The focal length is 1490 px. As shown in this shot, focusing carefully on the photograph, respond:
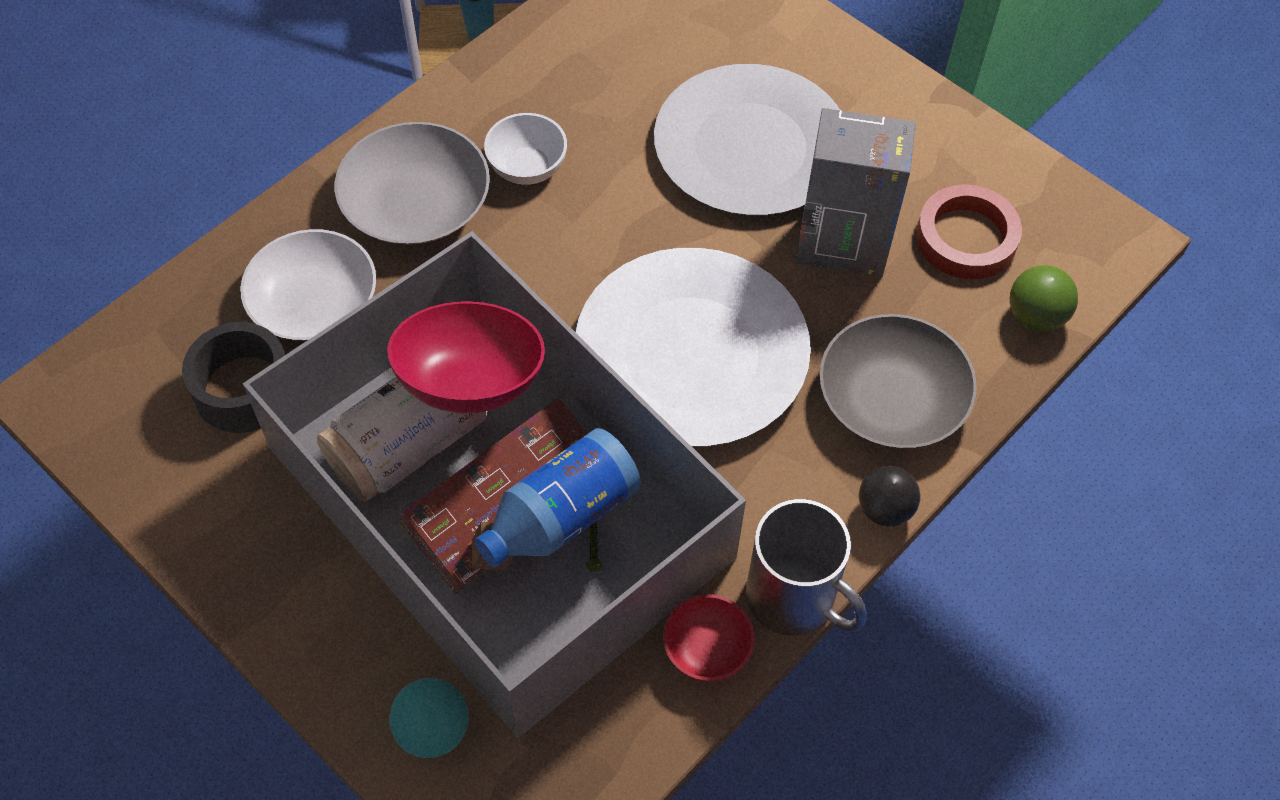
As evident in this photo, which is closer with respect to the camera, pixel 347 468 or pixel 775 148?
pixel 347 468

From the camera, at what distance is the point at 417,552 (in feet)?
4.52

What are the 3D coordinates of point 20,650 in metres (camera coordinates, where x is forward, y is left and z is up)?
(2.052, 0.852, -0.345)

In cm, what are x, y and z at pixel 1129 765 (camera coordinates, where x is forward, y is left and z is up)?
(198.9, -65.3, -48.8)

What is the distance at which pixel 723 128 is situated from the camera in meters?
1.64

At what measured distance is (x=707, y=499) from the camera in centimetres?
133.9

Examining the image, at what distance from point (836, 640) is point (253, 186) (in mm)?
1208

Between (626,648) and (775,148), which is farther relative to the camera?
(775,148)

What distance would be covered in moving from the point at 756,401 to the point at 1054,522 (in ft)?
2.90

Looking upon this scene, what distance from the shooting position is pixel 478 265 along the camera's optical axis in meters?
1.45

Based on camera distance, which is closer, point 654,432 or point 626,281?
point 654,432

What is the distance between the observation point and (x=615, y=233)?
157.2cm

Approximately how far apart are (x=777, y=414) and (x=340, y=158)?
564 mm

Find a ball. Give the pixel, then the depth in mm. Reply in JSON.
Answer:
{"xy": [889, 496], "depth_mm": 1358}

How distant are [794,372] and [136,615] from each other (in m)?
1.10

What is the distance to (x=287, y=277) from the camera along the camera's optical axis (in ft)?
5.03

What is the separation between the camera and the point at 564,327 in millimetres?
1367

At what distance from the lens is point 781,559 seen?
1.38m
